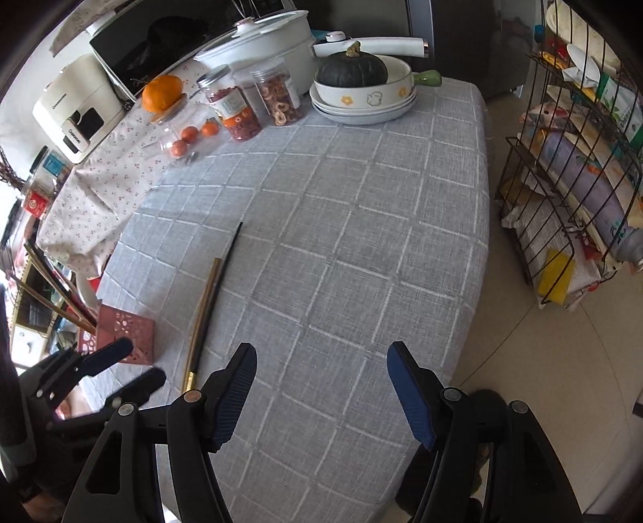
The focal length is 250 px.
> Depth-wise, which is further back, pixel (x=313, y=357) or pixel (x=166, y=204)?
pixel (x=166, y=204)
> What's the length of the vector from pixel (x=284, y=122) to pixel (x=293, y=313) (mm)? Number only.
326
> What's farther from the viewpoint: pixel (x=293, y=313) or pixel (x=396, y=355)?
pixel (x=293, y=313)
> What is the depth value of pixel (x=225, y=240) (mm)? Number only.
306
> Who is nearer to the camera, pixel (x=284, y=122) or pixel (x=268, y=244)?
pixel (x=268, y=244)
